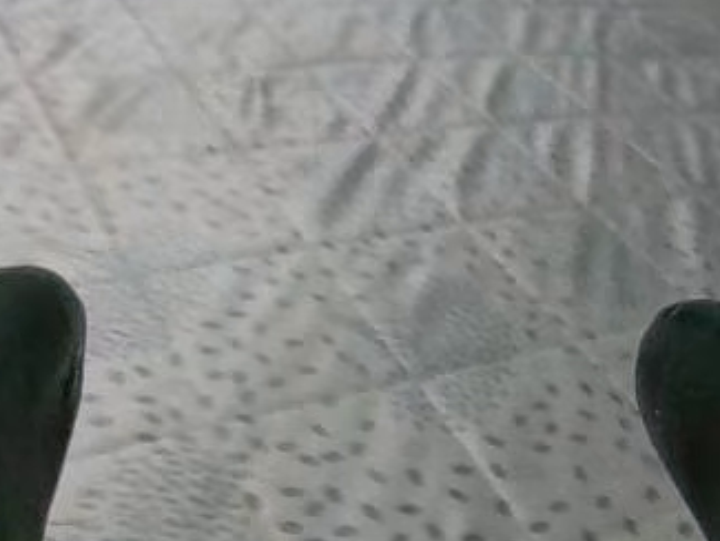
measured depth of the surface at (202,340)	16.0 inches
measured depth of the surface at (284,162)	21.0 inches
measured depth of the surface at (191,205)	19.0 inches
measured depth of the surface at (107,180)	19.1 inches
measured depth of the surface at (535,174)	22.9 inches
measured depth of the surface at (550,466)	15.3 inches
